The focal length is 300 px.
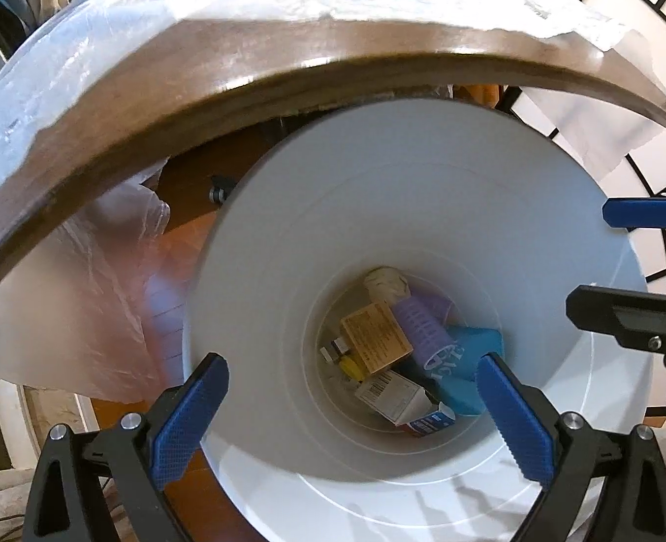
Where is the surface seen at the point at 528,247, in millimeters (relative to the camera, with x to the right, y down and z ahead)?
(155, -19, 204)

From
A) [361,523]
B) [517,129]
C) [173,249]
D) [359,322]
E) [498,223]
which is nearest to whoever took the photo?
[361,523]

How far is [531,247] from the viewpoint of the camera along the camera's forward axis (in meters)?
0.20

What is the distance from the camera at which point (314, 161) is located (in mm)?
151

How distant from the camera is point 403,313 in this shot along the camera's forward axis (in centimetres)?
28.6

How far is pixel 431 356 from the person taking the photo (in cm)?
26.9

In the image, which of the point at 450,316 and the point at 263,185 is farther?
the point at 450,316

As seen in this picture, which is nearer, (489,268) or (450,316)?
(489,268)

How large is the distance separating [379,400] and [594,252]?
231 millimetres

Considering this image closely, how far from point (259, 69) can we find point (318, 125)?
0.248 feet

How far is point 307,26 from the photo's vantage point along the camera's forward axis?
67 millimetres

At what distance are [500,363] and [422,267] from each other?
0.663 feet

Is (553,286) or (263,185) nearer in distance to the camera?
(263,185)

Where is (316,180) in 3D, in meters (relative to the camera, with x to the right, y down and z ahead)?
(-0.009, -0.051, 0.164)

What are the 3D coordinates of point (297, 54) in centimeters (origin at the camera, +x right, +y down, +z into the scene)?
(-1.0, -5.5, 6.2)

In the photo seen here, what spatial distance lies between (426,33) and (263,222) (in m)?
0.12

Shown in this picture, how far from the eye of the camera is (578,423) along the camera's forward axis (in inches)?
2.13

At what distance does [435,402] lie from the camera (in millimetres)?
258

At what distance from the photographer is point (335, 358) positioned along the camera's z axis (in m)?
0.29

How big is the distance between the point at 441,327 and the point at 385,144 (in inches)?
7.56

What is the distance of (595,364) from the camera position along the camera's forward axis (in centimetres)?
15.0

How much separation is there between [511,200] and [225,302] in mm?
199

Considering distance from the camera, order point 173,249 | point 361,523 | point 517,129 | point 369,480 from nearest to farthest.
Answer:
point 361,523
point 517,129
point 369,480
point 173,249
